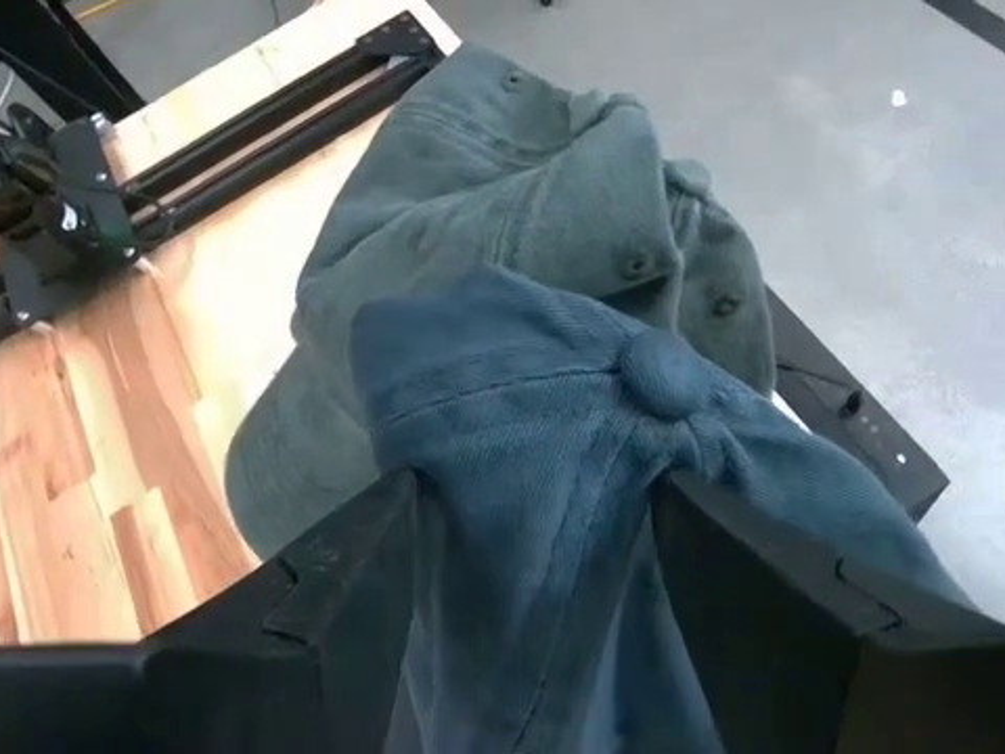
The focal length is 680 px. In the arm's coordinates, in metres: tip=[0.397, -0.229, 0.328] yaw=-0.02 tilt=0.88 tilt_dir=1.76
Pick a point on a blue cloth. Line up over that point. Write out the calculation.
Blue cloth: at (541, 401)
Where the gripper would land: (547, 492)
Gap right in the picture ≈ 0.000 m
Gap up in the picture ≈ 0.014 m
Picture right, in the arm's axes = (cos(yaw), sin(yaw)) = (cos(-0.02), sin(-0.02)) = (1.000, -0.020)
Picture up, in the arm's axes = (-sin(yaw), cos(yaw)) = (0.020, 1.000)
Move = gap right × picture right + gap up × picture up = 0.000 × (1.000, -0.020) + 0.014 × (0.020, 1.000) = (0.000, 0.014) m
New position = tip + move = (0.397, -0.229) + (0.000, 0.014) = (0.397, -0.215) m
Distance to move = √(0.000² + 0.014²) = 0.014 m
Lined up before the move (within 0.02 m)? 0.014 < 0.02, so yes
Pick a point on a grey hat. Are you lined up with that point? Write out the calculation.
Grey hat: at (499, 187)
Where the gripper would land: (547, 492)
Gap right in the picture ≈ -0.015 m
Gap up in the picture ≈ 0.098 m
Picture right, in the arm's axes = (cos(yaw), sin(yaw)) = (cos(-0.02), sin(-0.02)) = (1.000, -0.020)
Picture up, in the arm's axes = (-sin(yaw), cos(yaw)) = (0.020, 1.000)
Move = gap right × picture right + gap up × picture up = -0.015 × (1.000, -0.020) + 0.098 × (0.020, 1.000) = (-0.013, 0.098) m
New position = tip + move = (0.397, -0.229) + (-0.013, 0.098) = (0.384, -0.131) m
Distance to move = √((-0.013)² + 0.098²) = 0.099 m
Lined up (within 0.02 m)? 0.099 ≥ 0.02, so no
